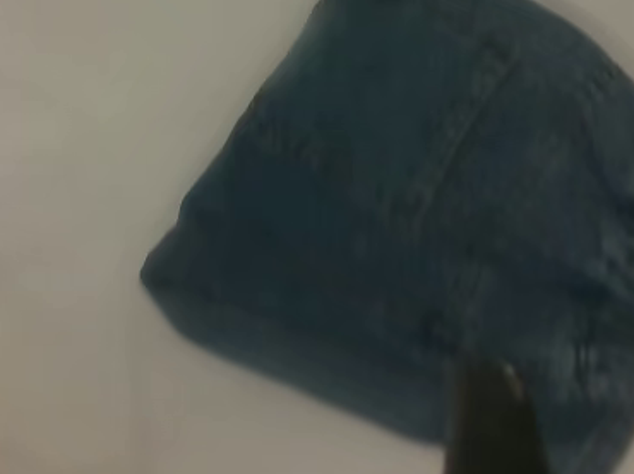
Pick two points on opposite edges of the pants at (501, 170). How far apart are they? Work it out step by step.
Physical span ≈ 24.6 cm
Opposite edges: (358, 413), (582, 33)
Span in the image = √((582 − 358)² + (413 − 33)²) = 441 px
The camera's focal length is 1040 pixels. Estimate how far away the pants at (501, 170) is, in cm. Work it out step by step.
Depth = focal length × physical span ÷ span in the image = 1040 × 24.6 ÷ 441 = 58.0 cm
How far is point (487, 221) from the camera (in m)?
0.557
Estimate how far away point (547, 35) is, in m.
0.588
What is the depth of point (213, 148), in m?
0.594
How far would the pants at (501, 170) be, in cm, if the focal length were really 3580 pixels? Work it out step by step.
Depth = focal length × physical span ÷ span in the image = 3580 × 24.6 ÷ 441 = 199.7 cm
